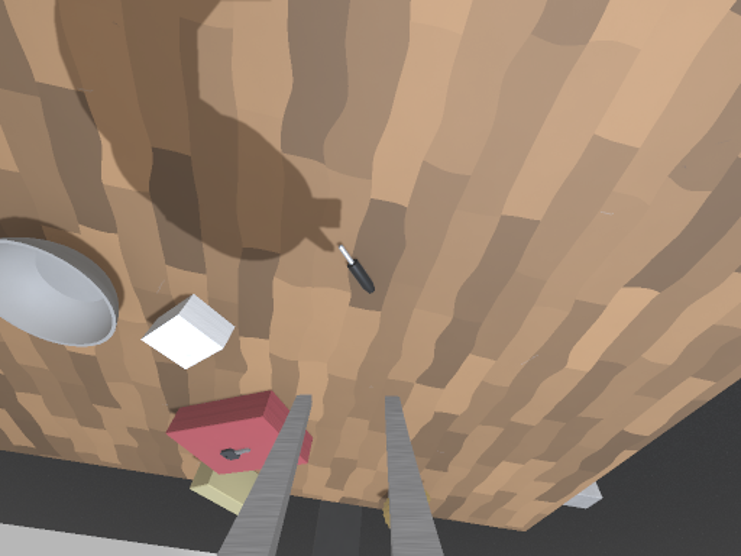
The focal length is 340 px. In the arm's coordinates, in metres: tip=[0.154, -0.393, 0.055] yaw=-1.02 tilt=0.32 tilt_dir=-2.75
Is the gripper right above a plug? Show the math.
Plug: pixel (358, 271)
Spot straight below the gripper: (367, 246)
Gap right in the picture ≈ -0.007 m
Gap up in the picture ≈ -0.018 m
Picture right, in the arm's axes = (cos(yaw), sin(yaw)) = (cos(-1.02), sin(-1.02)) = (0.523, -0.852)
Picture up, in the arm's axes = (-sin(yaw), cos(yaw)) = (0.852, 0.523)
Move = gap right × picture right + gap up × picture up = -0.007 × (0.523, -0.852) + (-0.018) × (0.852, 0.523) = (-0.019, -0.003) m
New position = tip + move = (0.154, -0.393) + (-0.019, -0.003) = (0.135, -0.396) m
Distance to move = √((-0.019)² + (-0.003)²) = 0.019 m
Lined up (within 0.02 m)? 0.019 < 0.02, so yes
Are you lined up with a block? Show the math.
Block: pixel (188, 332)
Spot straight below the gripper: (367, 246)
Gap right in the picture ≈ -0.153 m
Gap up in the picture ≈ -0.077 m
Picture right, in the arm's axes = (cos(yaw), sin(yaw)) = (cos(-1.02), sin(-1.02)) = (0.523, -0.852)
Picture up, in the arm's axes = (-sin(yaw), cos(yaw)) = (0.852, 0.523)
Move = gap right × picture right + gap up × picture up = -0.153 × (0.523, -0.852) + (-0.077) × (0.852, 0.523) = (-0.146, 0.090) m
New position = tip + move = (0.154, -0.393) + (-0.146, 0.090) = (0.008, -0.303) m
Distance to move = √((-0.146)² + 0.090²) = 0.172 m
Lined up (within 0.02 m)? 0.172 ≥ 0.02, so no
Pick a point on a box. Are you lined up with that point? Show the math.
Box: pixel (233, 430)
Spot straight below the gripper: (367, 246)
Gap right in the picture ≈ -0.146 m
Gap up in the picture ≈ -0.224 m
Picture right, in the arm's axes = (cos(yaw), sin(yaw)) = (cos(-1.02), sin(-1.02)) = (0.523, -0.852)
Picture up, in the arm's axes = (-sin(yaw), cos(yaw)) = (0.852, 0.523)
Move = gap right × picture right + gap up × picture up = -0.146 × (0.523, -0.852) + (-0.224) × (0.852, 0.523) = (-0.267, 0.007) m
New position = tip + move = (0.154, -0.393) + (-0.267, 0.007) = (-0.113, -0.386) m
Distance to move = √((-0.267)² + 0.007²) = 0.267 m
Lined up (within 0.02 m)? 0.267 ≥ 0.02, so no
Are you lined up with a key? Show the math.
Key: pixel (233, 453)
Spot straight below the gripper: (367, 246)
Gap right in the picture ≈ -0.155 m
Gap up in the picture ≈ -0.270 m
Picture right, in the arm's axes = (cos(yaw), sin(yaw)) = (cos(-1.02), sin(-1.02)) = (0.523, -0.852)
Picture up, in the arm's axes = (-sin(yaw), cos(yaw)) = (0.852, 0.523)
Move = gap right × picture right + gap up × picture up = -0.155 × (0.523, -0.852) + (-0.270) × (0.852, 0.523) = (-0.311, -0.009) m
New position = tip + move = (0.154, -0.393) + (-0.311, -0.009) = (-0.157, -0.402) m
Distance to move = √((-0.311)² + (-0.009)²) = 0.311 m
Lined up (within 0.02 m)? 0.311 ≥ 0.02, so no
